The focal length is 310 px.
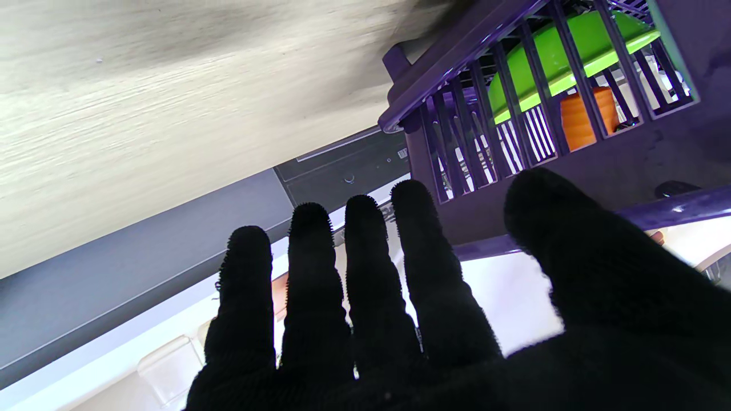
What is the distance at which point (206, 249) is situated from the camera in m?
0.491

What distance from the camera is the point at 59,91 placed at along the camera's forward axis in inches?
6.24

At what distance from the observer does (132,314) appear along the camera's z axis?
463 mm

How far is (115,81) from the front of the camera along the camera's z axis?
0.171 m

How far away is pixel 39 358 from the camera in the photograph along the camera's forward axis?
16.76 inches

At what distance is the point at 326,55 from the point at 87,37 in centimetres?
15.5

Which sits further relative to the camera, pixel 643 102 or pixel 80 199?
pixel 80 199

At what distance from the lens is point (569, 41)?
7.07 inches

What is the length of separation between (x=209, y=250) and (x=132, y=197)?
173mm

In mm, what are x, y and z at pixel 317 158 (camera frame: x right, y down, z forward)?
(-91, -79, 552)

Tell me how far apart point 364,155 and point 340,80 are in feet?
0.953

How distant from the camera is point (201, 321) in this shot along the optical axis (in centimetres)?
47.1

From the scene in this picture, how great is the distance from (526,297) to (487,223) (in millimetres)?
598

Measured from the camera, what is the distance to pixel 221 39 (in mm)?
181

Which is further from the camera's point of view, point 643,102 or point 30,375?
point 30,375

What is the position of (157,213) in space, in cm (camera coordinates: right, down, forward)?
(-29.9, 1.4, 43.9)

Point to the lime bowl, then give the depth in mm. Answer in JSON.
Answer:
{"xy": [550, 55], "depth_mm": 207}

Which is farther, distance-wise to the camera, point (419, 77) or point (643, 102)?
point (419, 77)
